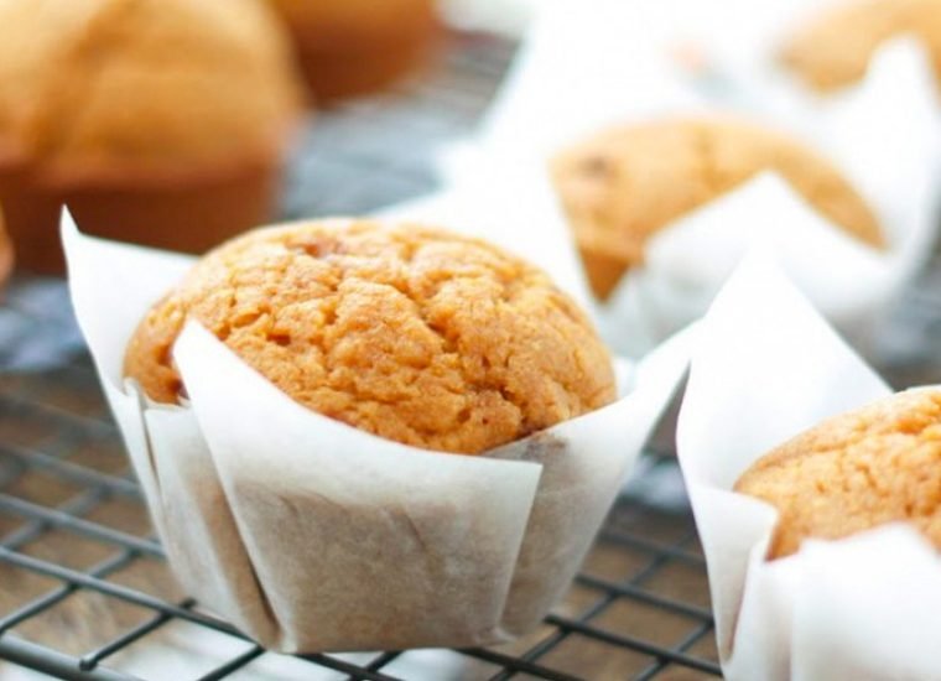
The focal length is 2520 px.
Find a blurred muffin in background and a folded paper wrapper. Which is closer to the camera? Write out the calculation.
Blurred muffin in background: at (682, 182), depth ~ 49.8 cm
Folded paper wrapper: at (351, 492), depth ~ 36.8 cm
Depths: 36.8 < 49.8
Closer: folded paper wrapper
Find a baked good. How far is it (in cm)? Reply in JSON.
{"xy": [389, 332], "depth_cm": 37.9}
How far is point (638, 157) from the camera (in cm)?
50.9
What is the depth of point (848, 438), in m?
0.37
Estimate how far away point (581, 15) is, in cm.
61.7
